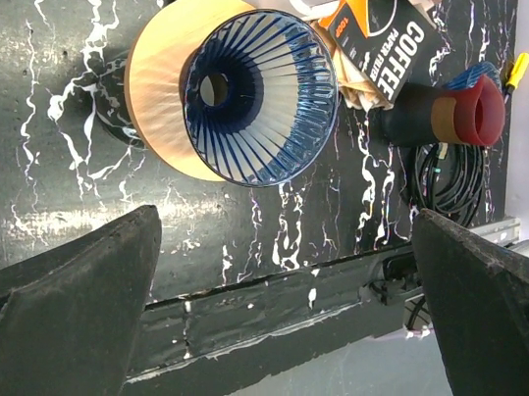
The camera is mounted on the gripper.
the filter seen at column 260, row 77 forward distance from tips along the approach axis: 0.147 m
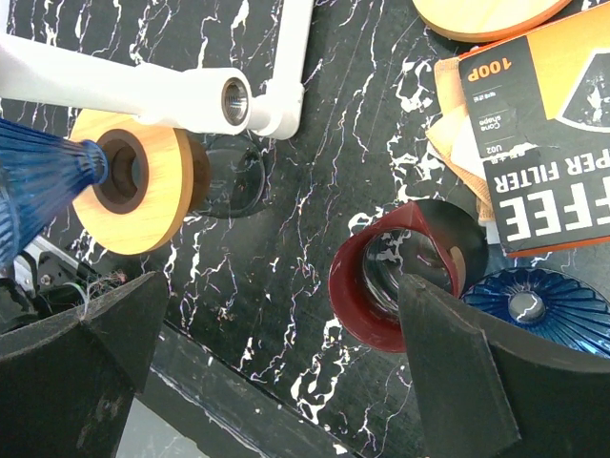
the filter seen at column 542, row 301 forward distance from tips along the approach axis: 0.074 m
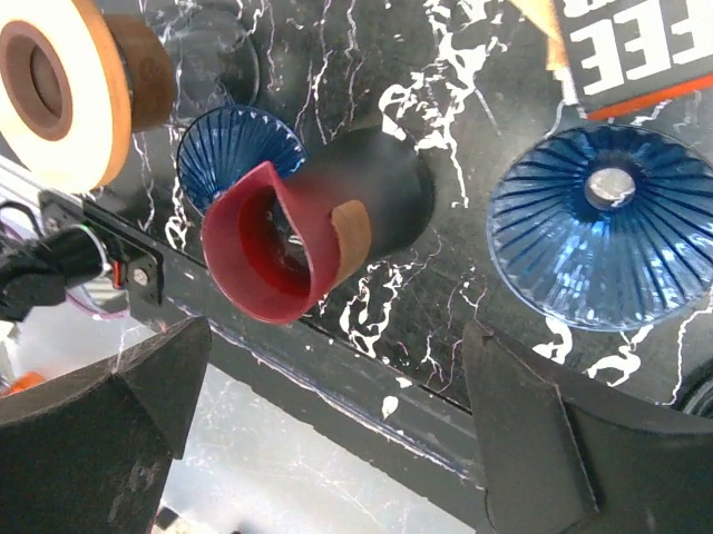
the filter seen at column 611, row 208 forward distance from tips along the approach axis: 0.118 m
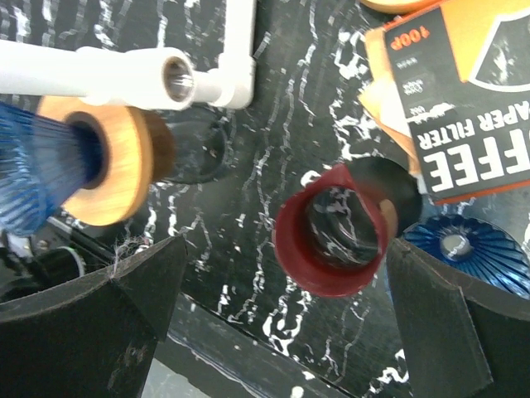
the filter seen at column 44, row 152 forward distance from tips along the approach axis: 0.088 m
